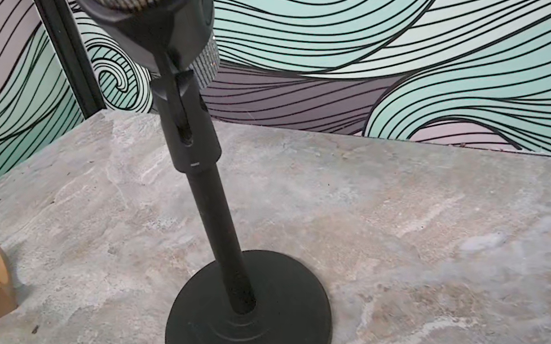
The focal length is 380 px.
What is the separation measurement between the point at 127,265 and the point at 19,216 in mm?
131

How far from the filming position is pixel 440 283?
236mm

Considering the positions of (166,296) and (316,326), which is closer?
(316,326)

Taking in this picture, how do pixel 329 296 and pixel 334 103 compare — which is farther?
pixel 334 103

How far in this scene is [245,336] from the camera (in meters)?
0.210

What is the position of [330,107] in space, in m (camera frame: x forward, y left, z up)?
(0.406, -0.056, 0.061)

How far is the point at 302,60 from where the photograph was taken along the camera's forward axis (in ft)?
1.296

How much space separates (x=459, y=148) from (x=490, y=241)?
0.093 metres

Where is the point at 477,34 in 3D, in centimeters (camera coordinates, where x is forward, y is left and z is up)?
(32.9, -16.2, 10.3)

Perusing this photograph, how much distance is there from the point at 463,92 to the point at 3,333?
1.315 feet

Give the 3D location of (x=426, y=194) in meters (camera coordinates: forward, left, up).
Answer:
(0.290, -0.111, -0.017)

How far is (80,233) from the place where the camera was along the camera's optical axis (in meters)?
0.296

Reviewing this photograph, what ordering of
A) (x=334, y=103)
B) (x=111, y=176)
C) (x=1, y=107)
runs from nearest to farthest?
1. (x=111, y=176)
2. (x=334, y=103)
3. (x=1, y=107)

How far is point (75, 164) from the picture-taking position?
14.25 inches

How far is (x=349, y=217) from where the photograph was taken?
28.1 cm

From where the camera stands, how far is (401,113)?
379mm

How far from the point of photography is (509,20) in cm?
31.7

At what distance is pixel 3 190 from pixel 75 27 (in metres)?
0.248

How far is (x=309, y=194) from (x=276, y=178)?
34 millimetres

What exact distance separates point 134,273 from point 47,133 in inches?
13.07

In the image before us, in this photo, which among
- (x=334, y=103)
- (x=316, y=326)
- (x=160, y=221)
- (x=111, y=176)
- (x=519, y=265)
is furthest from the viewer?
(x=334, y=103)

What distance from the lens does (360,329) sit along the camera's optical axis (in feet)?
0.722

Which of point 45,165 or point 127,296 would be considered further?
point 45,165
